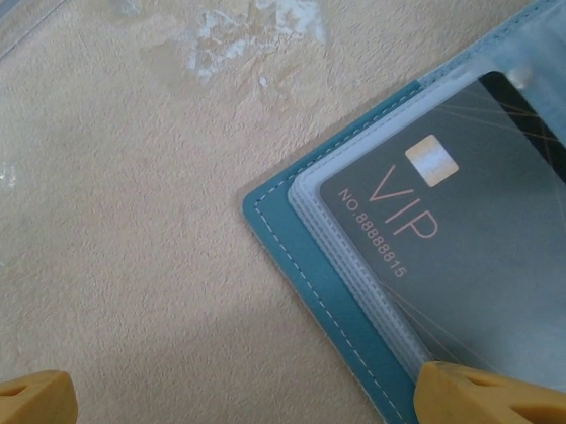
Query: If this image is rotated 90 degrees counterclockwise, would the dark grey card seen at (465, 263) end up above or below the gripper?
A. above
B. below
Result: A
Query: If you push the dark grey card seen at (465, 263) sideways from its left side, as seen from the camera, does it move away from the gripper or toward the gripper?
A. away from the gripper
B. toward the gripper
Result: A
